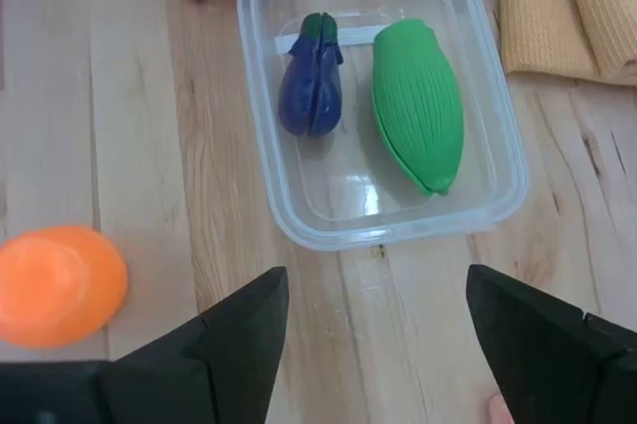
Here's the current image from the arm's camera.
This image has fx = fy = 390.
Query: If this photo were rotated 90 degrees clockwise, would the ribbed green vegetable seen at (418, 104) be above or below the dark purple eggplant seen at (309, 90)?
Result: below
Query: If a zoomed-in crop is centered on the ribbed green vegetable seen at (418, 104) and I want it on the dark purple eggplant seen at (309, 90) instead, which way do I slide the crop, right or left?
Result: left
